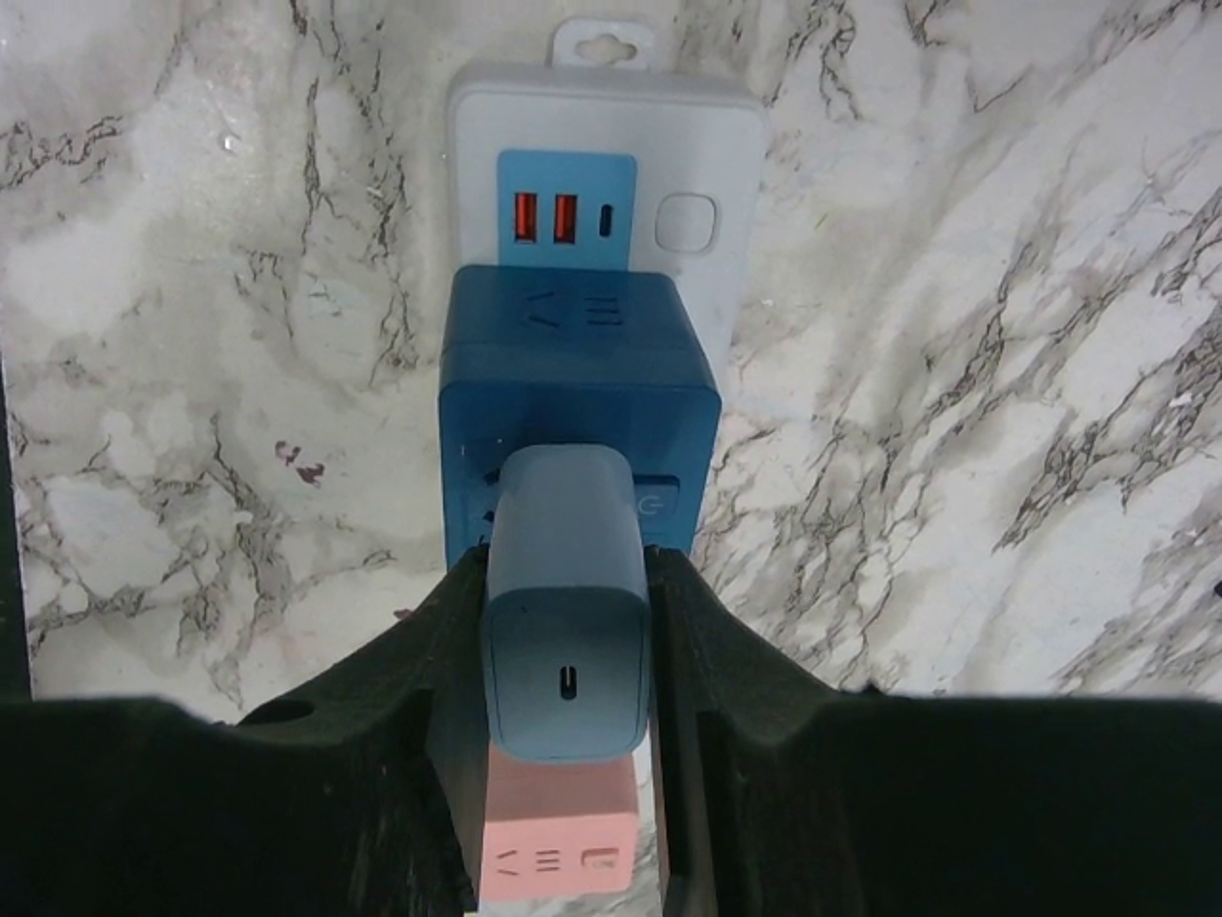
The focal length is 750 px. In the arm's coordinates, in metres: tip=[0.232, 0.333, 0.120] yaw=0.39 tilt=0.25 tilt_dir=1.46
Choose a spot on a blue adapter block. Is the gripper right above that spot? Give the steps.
Blue adapter block: at (558, 358)
Where the gripper would land: (587, 561)
Offset right in the image ~ -0.002 m
Offset up in the image ~ 0.028 m
Image right, in the arm's axes = (cos(yaw), sin(yaw)) = (cos(0.39), sin(0.39)) = (0.925, 0.380)
Image up, in the arm's axes = (-sin(yaw), cos(yaw)) = (-0.380, 0.925)
Move = offset right * image right + offset up * image up = -0.002 * (0.925, 0.380) + 0.028 * (-0.380, 0.925) = (-0.012, 0.025) m
Target = tip + move = (0.232, 0.333) + (-0.012, 0.025) = (0.220, 0.358) m
Length of the move = sqrt((-0.012)**2 + 0.025**2) = 0.028 m
Lined up (within 0.02 m)? 0.028 >= 0.02, so no
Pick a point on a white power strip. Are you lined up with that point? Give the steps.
White power strip: at (694, 132)
Where the gripper would land: (587, 561)
Offset right in the image ~ 0.035 m
Offset up in the image ~ 0.059 m
Image right, in the arm's axes = (cos(yaw), sin(yaw)) = (cos(0.39), sin(0.39)) = (0.925, 0.380)
Image up, in the arm's axes = (-sin(yaw), cos(yaw)) = (-0.380, 0.925)
Move = offset right * image right + offset up * image up = 0.035 * (0.925, 0.380) + 0.059 * (-0.380, 0.925) = (0.010, 0.068) m
Target = tip + move = (0.232, 0.333) + (0.010, 0.068) = (0.242, 0.401) m
Length of the move = sqrt(0.010**2 + 0.068**2) = 0.069 m
Lined up (within 0.02 m)? 0.069 >= 0.02, so no
